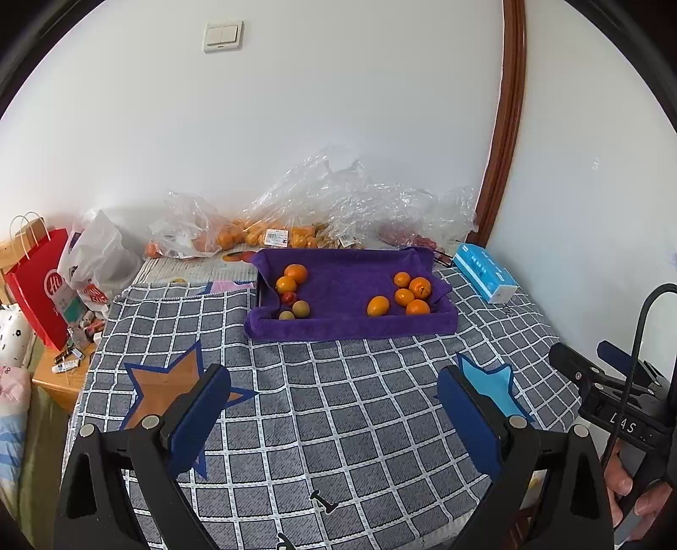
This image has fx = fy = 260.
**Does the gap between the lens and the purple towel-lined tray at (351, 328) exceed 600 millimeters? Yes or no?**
No

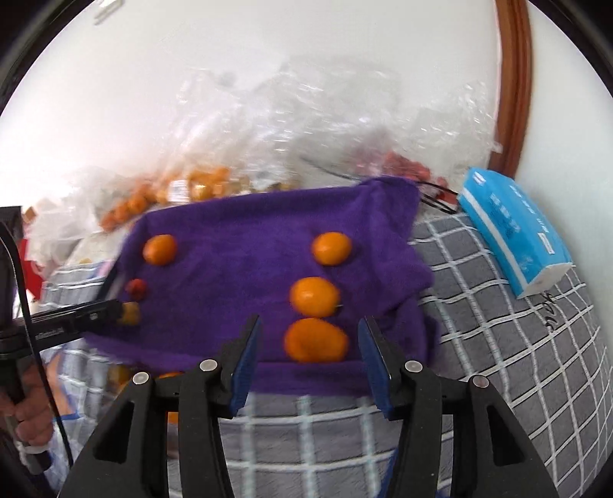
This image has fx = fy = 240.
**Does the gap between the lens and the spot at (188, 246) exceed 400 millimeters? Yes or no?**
No

